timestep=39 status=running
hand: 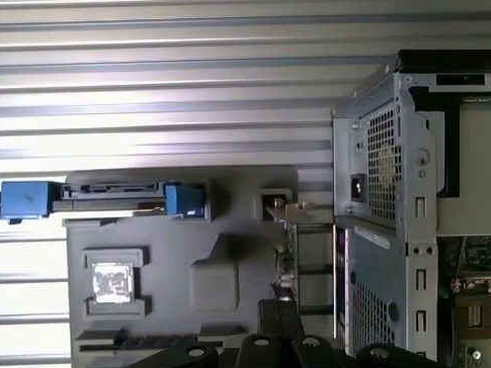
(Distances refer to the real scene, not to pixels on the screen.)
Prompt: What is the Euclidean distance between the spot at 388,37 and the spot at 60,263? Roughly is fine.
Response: Approximately 15 in

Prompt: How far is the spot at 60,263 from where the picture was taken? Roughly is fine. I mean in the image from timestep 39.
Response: Approximately 15 in

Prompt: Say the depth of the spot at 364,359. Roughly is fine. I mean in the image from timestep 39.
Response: Approximately 4 in

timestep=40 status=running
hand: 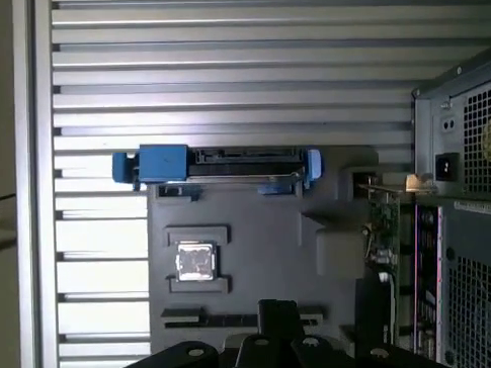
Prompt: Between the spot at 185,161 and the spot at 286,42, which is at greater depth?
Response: The spot at 286,42

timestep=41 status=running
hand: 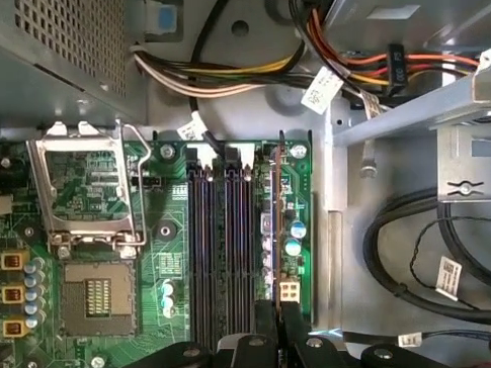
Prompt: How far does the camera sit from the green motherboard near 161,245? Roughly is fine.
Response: Approximately 9 in

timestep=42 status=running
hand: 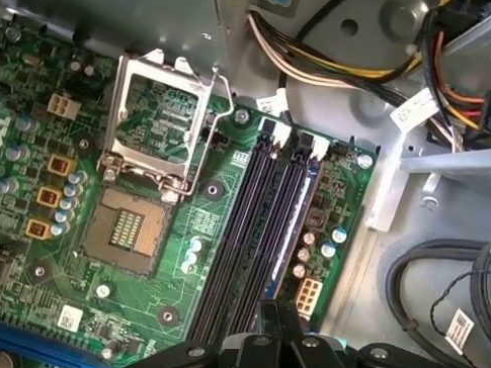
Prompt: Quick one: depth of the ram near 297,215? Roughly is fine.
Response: Approximately 8 in

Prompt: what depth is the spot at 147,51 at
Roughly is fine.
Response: Approximately 8 in

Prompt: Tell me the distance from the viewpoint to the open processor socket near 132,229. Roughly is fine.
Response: Approximately 9 in

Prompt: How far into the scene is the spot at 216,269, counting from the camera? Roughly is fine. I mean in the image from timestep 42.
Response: Approximately 9 in

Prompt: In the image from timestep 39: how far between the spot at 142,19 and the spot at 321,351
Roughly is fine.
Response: Approximately 14 in

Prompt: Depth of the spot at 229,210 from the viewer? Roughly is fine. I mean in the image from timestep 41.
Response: Approximately 8 in

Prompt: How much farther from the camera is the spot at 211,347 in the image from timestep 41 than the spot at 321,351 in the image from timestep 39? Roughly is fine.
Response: 4 in

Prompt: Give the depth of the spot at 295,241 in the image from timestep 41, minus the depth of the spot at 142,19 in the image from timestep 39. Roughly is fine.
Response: -6 in

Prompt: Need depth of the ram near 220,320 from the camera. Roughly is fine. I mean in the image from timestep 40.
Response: Approximately 14 in

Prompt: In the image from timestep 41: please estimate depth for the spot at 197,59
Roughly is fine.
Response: Approximately 9 in

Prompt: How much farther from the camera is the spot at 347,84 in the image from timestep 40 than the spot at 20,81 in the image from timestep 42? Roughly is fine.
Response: 6 in

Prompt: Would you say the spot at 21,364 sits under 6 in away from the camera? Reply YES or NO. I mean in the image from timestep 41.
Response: NO

